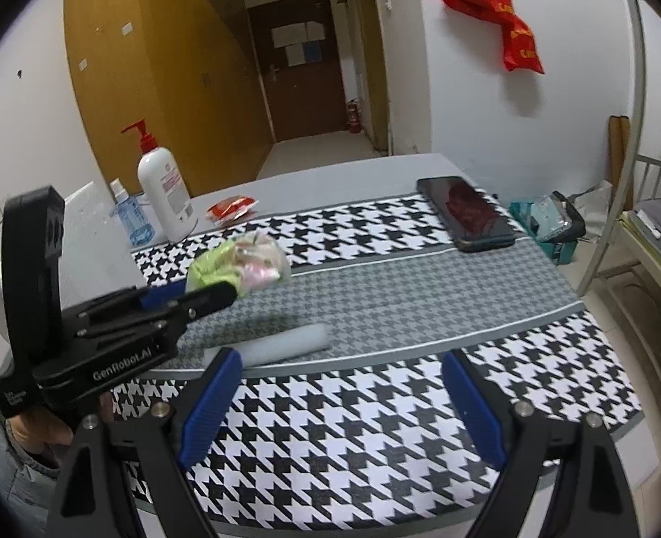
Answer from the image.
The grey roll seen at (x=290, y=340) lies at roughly 21.7 cm from the camera.
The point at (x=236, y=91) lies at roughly 215.4 cm from the camera.
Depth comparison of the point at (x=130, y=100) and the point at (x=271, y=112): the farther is the point at (x=271, y=112).
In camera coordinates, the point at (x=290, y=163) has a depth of 282.3 cm.
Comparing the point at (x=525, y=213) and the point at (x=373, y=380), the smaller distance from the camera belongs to the point at (x=373, y=380).
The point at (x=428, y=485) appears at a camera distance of 12.4 cm.
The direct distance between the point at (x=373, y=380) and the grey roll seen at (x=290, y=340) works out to 7.3 cm.
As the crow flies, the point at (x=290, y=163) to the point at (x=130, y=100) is 195.5 cm.
